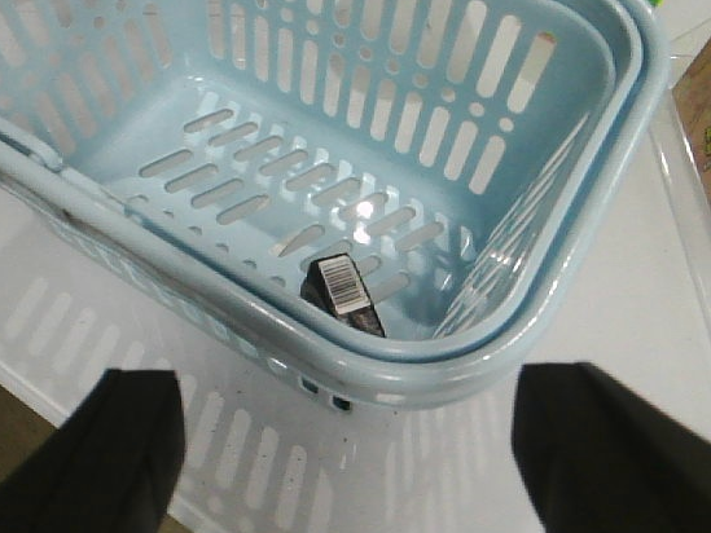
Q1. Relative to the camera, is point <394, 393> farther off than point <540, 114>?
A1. no

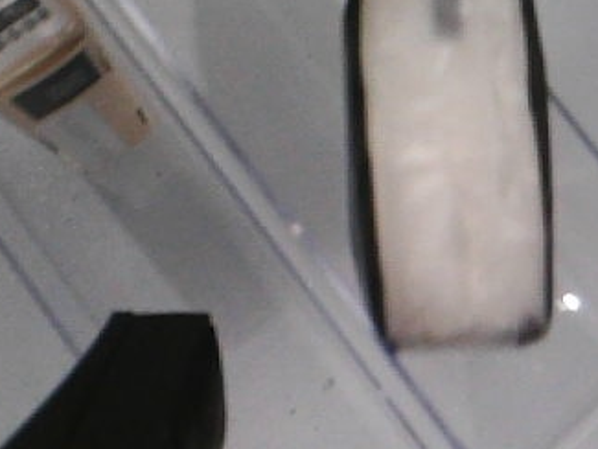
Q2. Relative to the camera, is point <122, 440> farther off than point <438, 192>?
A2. no

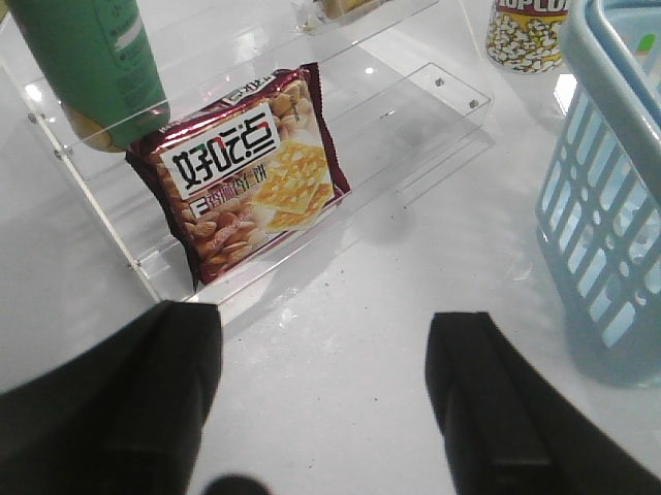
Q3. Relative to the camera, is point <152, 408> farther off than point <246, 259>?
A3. no

